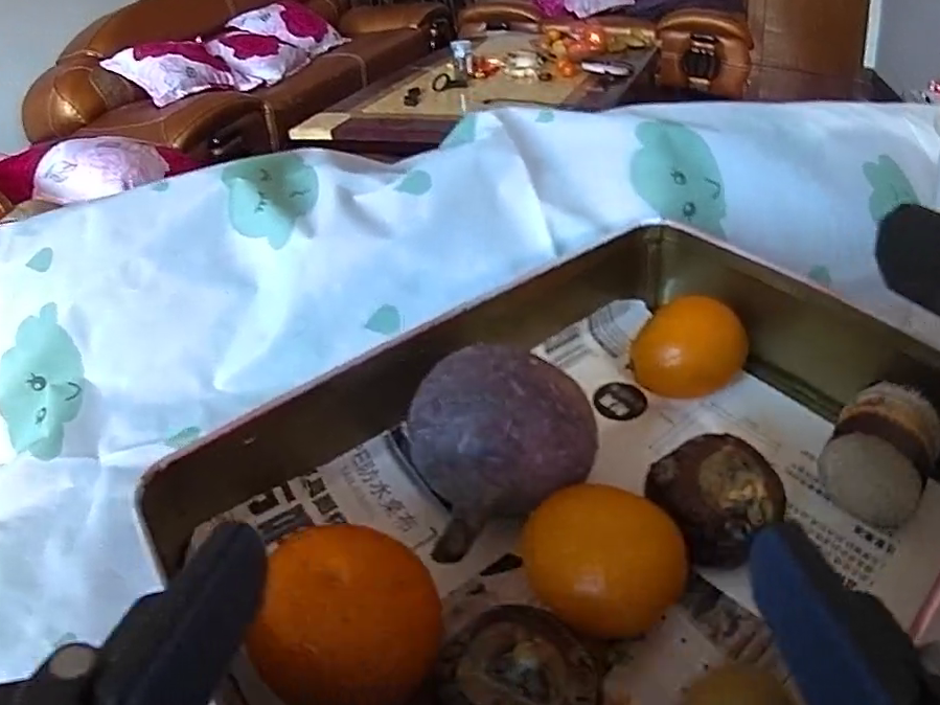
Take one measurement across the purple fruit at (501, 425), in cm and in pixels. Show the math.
Real size ≈ 4.8 cm
Edge pixels: (418, 478), (574, 381)
Apparent size = √((574 − 418)² + (478 − 381)²) = 184 px
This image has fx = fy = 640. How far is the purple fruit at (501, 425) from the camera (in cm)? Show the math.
Distance from the camera = focal length × real size / apparent size = 640 × 4.8 / 184 = 16.7 cm
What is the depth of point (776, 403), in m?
0.21
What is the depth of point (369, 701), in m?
0.12
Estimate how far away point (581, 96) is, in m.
1.60
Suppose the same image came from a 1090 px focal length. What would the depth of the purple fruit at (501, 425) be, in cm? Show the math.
Distance from the camera = focal length × real size / apparent size = 1090 × 4.8 / 184 = 28.4 cm
